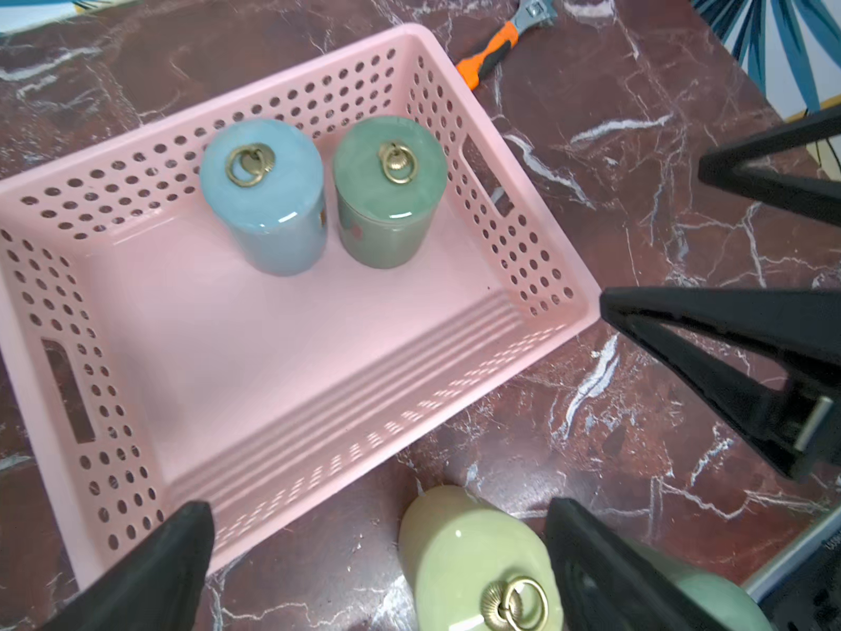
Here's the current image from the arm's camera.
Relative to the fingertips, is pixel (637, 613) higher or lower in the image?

lower

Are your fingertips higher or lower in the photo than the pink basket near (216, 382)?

lower

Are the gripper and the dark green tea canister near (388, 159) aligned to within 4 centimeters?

no

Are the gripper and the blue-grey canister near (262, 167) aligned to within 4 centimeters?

no

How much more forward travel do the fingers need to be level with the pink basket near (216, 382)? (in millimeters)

about 167 millimeters

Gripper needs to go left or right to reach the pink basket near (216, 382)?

left

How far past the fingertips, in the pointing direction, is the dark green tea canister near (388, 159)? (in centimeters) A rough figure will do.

about 19 centimeters

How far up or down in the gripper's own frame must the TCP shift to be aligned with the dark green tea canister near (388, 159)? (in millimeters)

up: 68 millimeters

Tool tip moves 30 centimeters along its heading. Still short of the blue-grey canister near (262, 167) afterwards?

no

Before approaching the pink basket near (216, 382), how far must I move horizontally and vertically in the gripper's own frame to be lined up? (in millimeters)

left: 129 millimeters / down: 85 millimeters

